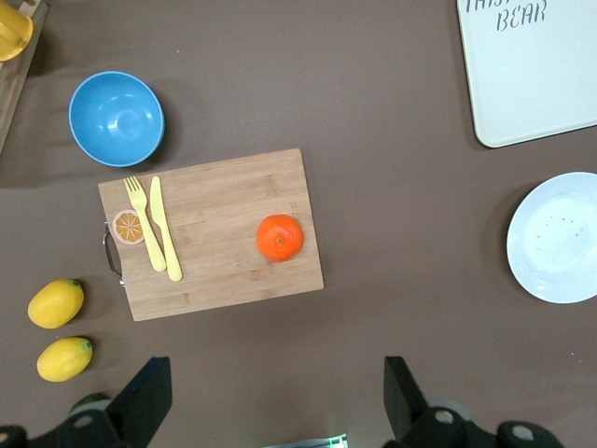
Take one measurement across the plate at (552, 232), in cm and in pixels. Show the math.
Actual size ≈ 21.5 cm
Opposite edges: (551, 178), (551, 301)
Size in the image = 301 − 178 = 123 px
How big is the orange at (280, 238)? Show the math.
Actual size ≈ 7.1 cm
Opposite edges: (256, 238), (303, 238)
Size in the image = 303 − 256 = 47 px
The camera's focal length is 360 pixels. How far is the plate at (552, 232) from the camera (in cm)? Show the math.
Distance from the camera = focal length × actual size / size in the image = 360 × 21.5 / 123 = 62.9 cm
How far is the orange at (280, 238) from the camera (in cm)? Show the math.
Distance from the camera = focal length × actual size / size in the image = 360 × 7.1 / 47 = 54.4 cm
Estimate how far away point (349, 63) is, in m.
0.569
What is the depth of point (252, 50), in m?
0.559
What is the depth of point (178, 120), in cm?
57.1
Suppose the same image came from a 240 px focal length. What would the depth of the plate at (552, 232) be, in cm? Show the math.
Distance from the camera = focal length × actual size / size in the image = 240 × 21.5 / 123 = 42.0 cm
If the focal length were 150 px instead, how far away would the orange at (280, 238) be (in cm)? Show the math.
Distance from the camera = focal length × actual size / size in the image = 150 × 7.1 / 47 = 22.7 cm
